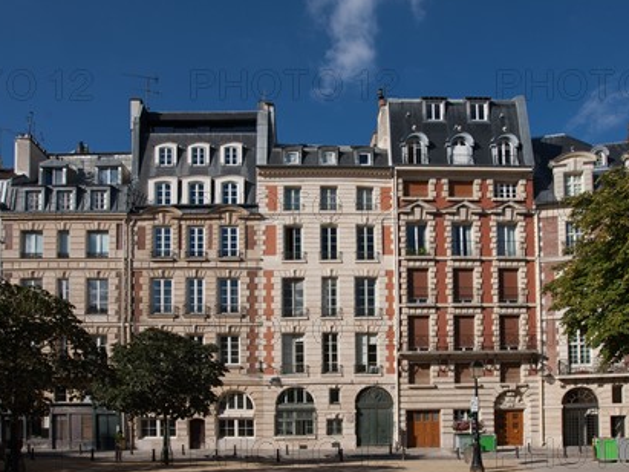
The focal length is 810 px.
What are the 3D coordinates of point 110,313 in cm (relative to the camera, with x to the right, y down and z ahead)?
(-1068, 406, 4284)

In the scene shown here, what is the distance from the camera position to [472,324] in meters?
42.5

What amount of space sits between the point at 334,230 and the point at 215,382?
13.2 meters

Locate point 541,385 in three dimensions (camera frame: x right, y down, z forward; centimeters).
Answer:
(1181, 778, 4174)

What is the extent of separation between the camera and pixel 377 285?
1691 inches

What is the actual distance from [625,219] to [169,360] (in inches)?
702

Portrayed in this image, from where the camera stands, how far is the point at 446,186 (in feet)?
143

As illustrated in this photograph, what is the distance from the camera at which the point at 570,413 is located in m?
41.5

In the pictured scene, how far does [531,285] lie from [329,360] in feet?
37.6

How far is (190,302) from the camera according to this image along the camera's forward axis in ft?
141

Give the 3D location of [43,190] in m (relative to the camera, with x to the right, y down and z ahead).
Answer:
(-14.74, -2.45, 44.67)

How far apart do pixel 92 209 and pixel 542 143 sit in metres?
25.9

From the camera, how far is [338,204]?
43529 millimetres

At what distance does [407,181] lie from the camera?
144 feet

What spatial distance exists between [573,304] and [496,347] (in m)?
11.5

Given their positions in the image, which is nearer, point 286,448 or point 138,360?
point 138,360

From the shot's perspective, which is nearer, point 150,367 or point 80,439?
point 150,367

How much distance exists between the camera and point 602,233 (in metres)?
28.7

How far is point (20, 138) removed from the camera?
4792 cm

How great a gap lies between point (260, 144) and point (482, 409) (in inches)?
729

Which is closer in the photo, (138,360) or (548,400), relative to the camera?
(138,360)
